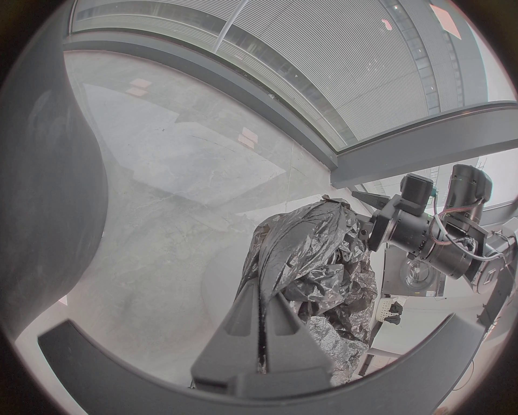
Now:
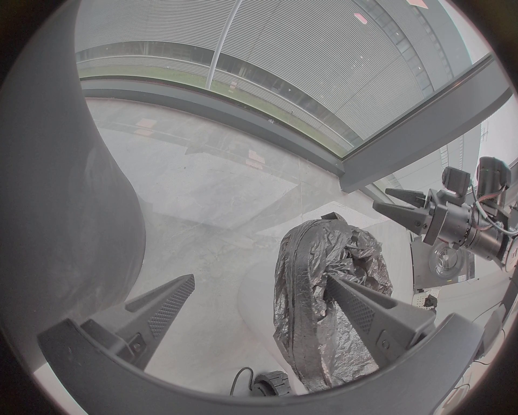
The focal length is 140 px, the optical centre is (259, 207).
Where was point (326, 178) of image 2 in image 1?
[318, 170]
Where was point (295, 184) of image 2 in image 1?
[285, 168]
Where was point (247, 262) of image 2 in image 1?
[219, 246]
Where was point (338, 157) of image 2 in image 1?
[333, 150]
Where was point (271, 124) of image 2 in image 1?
[271, 99]
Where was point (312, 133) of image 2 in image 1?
[313, 119]
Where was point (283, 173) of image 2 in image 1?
[274, 154]
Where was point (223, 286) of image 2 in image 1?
[190, 270]
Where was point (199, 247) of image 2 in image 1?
[166, 224]
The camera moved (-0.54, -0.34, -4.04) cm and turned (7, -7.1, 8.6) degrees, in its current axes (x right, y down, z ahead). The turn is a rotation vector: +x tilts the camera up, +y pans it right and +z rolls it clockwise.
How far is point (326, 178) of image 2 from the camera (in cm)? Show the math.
Match in image 1: (318, 170)
Lens distortion: small
With the camera's turn undone = (318, 170) rotated by (-7, 7.1, -8.6) degrees = (332, 176)
Disparity in x = 332 − 326 = 6 px, too small to triangulate
Depth by eye ≈ 57.2 cm
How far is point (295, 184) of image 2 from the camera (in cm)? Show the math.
Match in image 1: (285, 168)
Lens distortion: small
With the camera's turn undone = (285, 168) rotated by (-7, 7.1, -8.6) degrees = (297, 180)
Disparity in y = 180 − 184 = -4 px, too small to triangulate
Depth by eye ≈ 46.2 cm
